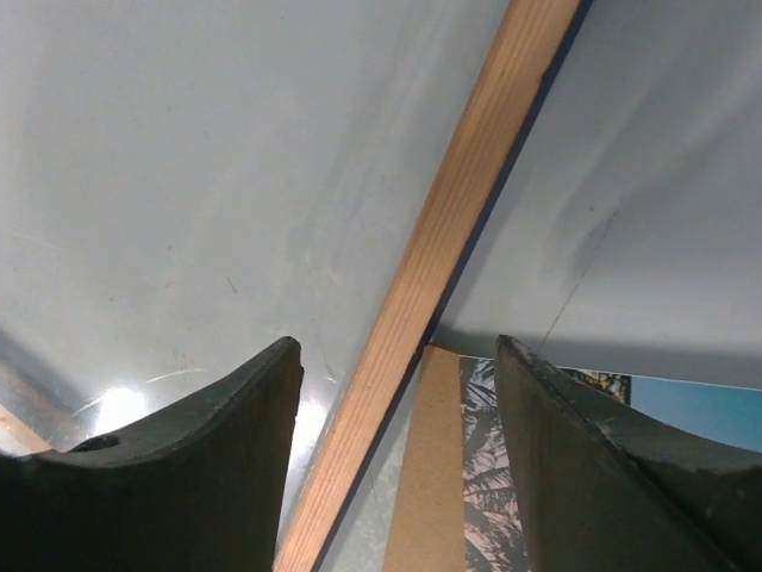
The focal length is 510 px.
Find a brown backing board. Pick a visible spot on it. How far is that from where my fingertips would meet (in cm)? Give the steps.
Where the fingertips would meet: pixel (396, 347), depth ≈ 14.9 cm
Brown backing board: pixel (511, 64), depth ≈ 14.4 cm
Forward = object depth - fingertip depth = 14.4 - 14.9 = -0.5 cm
Right of the fingertips ≈ 3.3 cm
Down from the fingertips ≈ -8.0 cm
Straight-line distance = sqrt(forward^2 + right^2 + down^2) = sqrt((-0.5)^2 + 3.3^2 + (-8.0)^2) = 8.7 cm
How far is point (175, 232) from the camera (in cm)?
22.0
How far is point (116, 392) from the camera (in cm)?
26.6
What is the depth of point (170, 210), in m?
0.218
